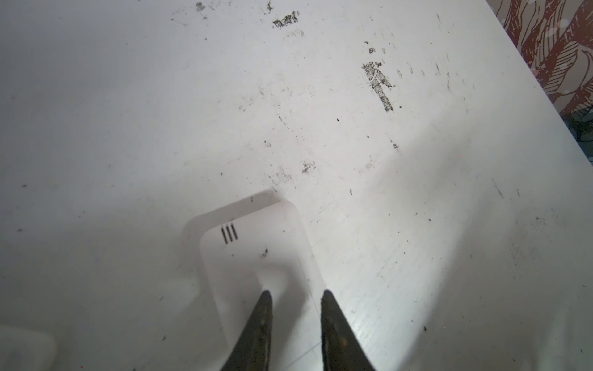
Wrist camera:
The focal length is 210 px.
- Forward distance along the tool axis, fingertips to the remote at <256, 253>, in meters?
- 0.015 m.
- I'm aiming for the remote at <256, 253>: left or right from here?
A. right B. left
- B. left
